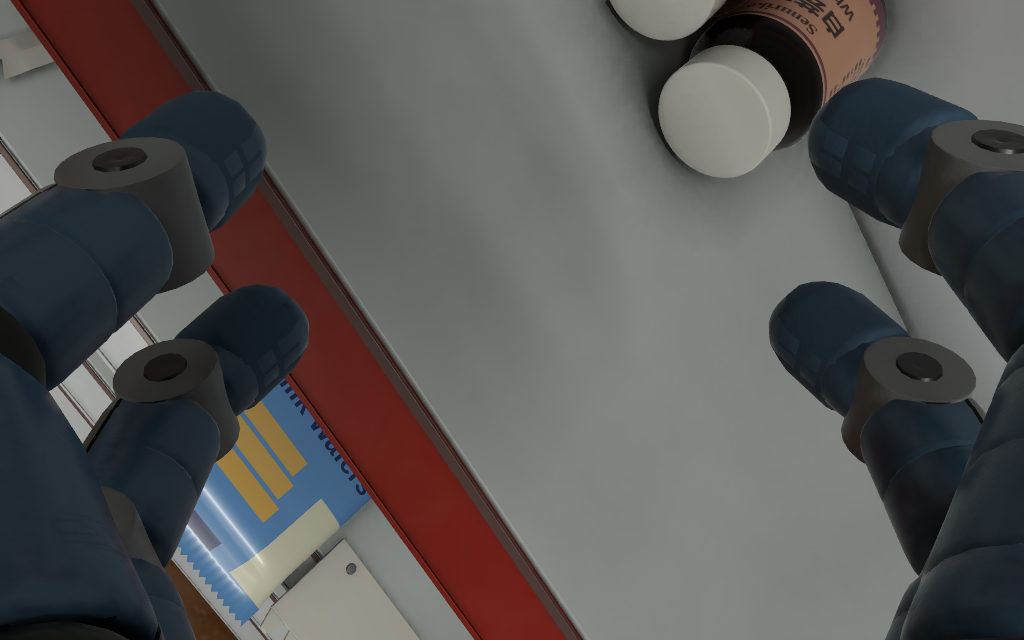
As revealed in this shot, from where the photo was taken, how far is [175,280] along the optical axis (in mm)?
106

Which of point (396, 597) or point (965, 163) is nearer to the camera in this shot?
point (965, 163)

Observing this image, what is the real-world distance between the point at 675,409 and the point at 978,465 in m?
0.295

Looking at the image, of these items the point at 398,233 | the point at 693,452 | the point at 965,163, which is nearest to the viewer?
the point at 965,163

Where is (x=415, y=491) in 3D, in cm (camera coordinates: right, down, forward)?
(-3.6, 6.4, 29.1)

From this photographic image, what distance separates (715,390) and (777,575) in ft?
0.321

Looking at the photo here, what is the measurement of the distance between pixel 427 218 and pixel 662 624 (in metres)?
0.198

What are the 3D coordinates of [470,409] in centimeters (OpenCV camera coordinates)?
(-1.5, 3.3, 28.9)

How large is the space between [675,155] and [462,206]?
0.127m

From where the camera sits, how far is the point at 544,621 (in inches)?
12.09

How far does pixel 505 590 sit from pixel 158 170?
0.797 feet

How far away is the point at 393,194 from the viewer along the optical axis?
0.280 metres

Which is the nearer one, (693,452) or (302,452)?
(693,452)

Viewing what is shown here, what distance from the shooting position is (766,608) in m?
0.373

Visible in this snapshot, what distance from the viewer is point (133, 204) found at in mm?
96

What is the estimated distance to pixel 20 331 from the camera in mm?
80

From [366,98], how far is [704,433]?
0.690ft

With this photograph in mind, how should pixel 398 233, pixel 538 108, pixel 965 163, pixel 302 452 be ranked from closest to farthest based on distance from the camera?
1. pixel 965 163
2. pixel 398 233
3. pixel 538 108
4. pixel 302 452

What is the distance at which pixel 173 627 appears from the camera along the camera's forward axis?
91mm

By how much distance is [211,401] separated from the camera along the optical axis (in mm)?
125

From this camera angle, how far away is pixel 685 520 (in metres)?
0.348

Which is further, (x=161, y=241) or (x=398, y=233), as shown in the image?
(x=398, y=233)

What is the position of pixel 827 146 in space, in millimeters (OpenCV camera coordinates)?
(47, -26, 116)
